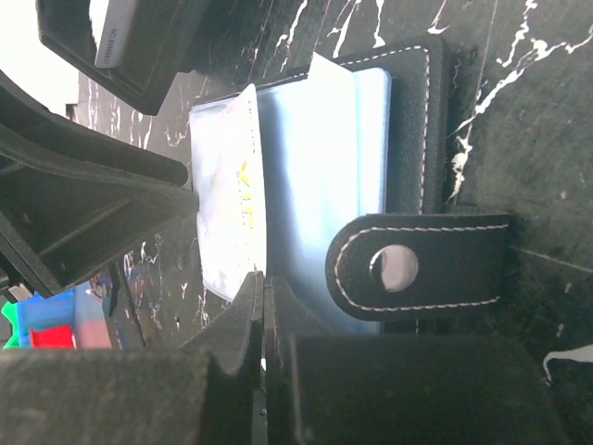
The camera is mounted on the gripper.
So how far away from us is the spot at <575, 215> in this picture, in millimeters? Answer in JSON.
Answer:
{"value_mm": 83}
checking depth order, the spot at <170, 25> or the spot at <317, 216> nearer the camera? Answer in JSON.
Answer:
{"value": "spot at <317, 216>"}
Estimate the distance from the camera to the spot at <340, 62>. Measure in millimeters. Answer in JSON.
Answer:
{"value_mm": 126}
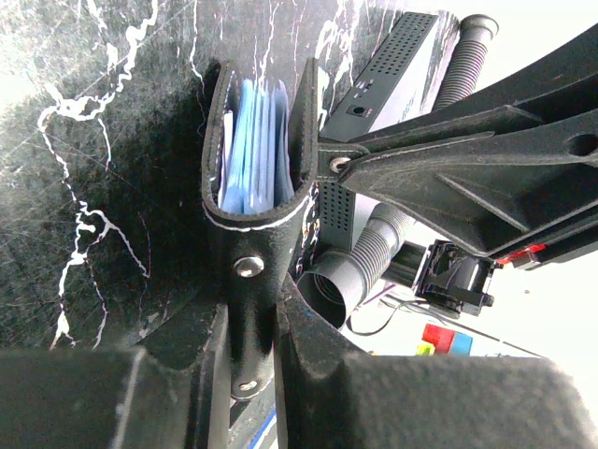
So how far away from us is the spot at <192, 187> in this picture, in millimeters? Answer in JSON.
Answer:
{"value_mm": 137}
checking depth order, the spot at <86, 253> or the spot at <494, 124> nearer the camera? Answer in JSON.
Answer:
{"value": "spot at <86, 253>"}
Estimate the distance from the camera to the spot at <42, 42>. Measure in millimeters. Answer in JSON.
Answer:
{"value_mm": 75}
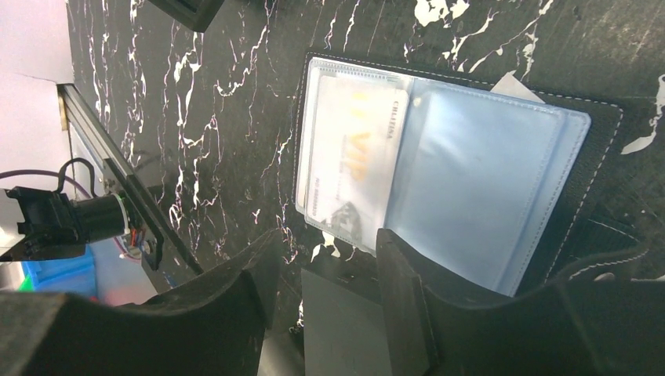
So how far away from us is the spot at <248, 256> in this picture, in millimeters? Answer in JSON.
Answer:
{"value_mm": 107}
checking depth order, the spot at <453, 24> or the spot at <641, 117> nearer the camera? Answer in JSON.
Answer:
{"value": "spot at <641, 117>"}
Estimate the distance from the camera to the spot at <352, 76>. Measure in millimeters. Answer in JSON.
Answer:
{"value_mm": 172}
